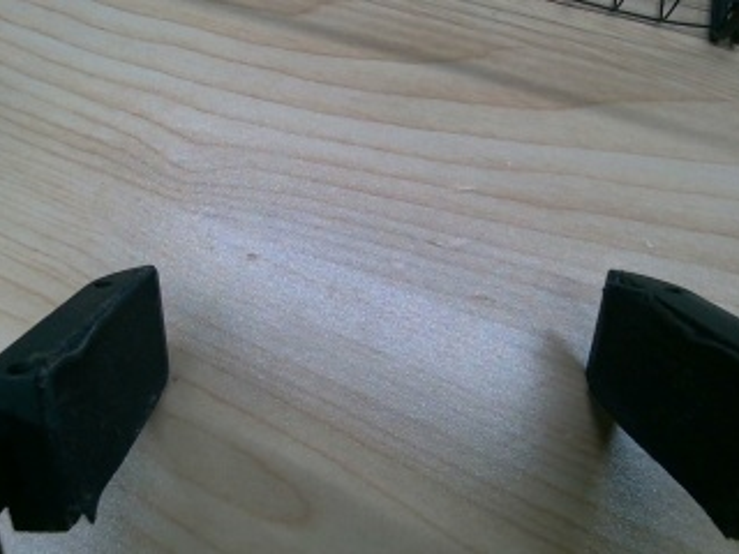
Input: Tell me the distance from the viewpoint to pixel (61,68).
A) 40 mm
B) 88 mm
C) 131 mm
D) 59 mm
Output: C
Input: What's the depth to pixel (324,296)?
A) 164 mm
B) 107 mm
Output: B
Input: Depth-wise, pixel (264,77) or pixel (583,515): which comes first?
A) pixel (264,77)
B) pixel (583,515)
Output: B
